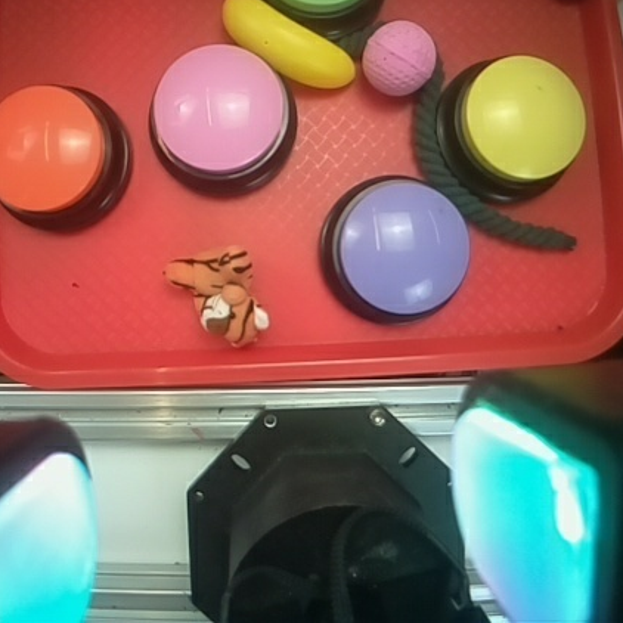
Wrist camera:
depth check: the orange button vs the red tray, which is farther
The red tray.
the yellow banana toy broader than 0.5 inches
Yes.
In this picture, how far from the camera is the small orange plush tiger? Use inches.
~10.4 inches.
